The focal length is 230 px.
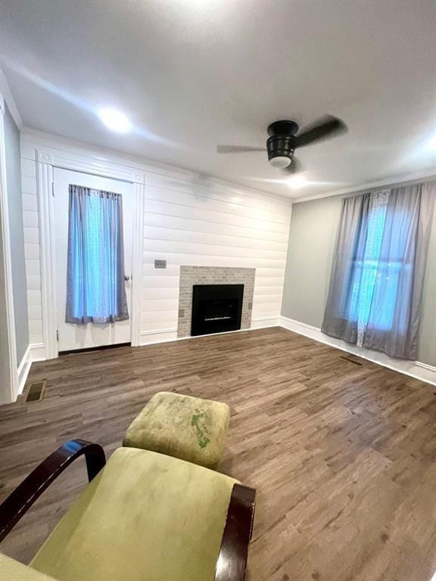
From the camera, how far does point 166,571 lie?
69 centimetres

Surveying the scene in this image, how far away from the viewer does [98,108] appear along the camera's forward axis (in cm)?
198

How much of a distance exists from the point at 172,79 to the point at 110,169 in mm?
1638

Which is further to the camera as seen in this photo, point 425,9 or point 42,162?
point 42,162

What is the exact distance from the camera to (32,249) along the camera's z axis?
2.58 m

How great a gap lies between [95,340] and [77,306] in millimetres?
537

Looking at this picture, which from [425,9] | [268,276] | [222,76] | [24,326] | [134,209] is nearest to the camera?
[425,9]

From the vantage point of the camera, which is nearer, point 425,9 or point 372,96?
point 425,9

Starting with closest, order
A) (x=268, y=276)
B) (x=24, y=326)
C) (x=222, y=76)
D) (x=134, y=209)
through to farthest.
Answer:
(x=222, y=76)
(x=24, y=326)
(x=134, y=209)
(x=268, y=276)

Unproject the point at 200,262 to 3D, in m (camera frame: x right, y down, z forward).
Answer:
(-0.29, -0.46, 3.75)

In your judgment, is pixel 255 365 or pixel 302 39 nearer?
pixel 302 39

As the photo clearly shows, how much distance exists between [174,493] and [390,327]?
335cm

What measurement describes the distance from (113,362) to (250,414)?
174cm

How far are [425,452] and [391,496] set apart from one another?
2.12 feet

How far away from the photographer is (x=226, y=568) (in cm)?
60

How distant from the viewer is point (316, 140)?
6.38ft

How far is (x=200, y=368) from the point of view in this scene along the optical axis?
2.83m

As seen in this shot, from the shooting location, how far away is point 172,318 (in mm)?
3617

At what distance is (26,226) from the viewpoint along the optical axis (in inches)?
99.0

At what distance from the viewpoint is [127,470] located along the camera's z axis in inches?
39.6

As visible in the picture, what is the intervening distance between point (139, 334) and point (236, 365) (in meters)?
1.45

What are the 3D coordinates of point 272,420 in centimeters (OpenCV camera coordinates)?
(47, 113, 201)

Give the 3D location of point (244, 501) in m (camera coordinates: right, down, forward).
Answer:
(0.09, 0.71, 0.79)
